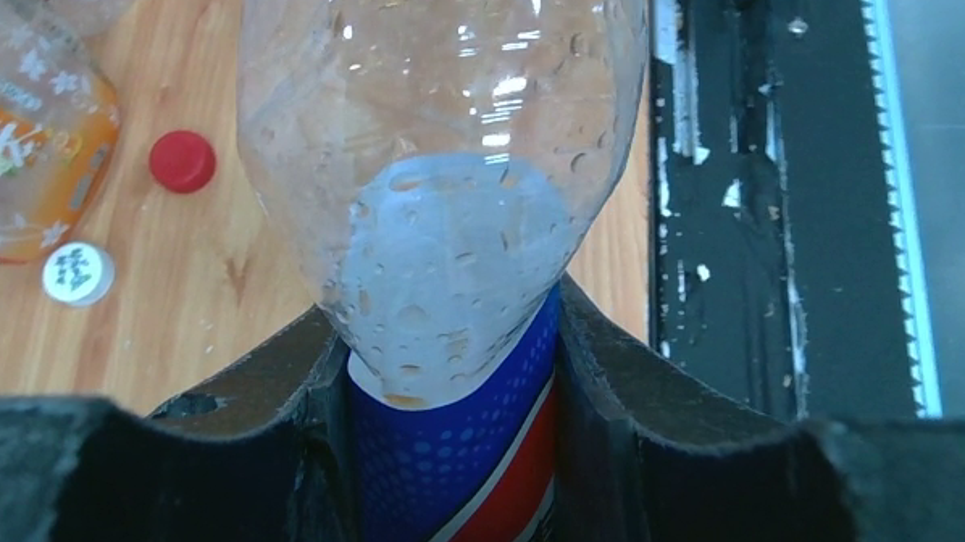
A person stands in front of the camera, facing it. Which of their hands, left or right, is nearer to the red cap at <181, 150>?
Answer:
Right.
Sorting by position in the frame with the highest in the image listed first, which of the red cap at <181, 150> or the white cap at <76, 275> comes first?
Answer:
The red cap.
Would the red cap at <181, 150> survive a crop that discards the right half of the image?
Answer:
Yes.
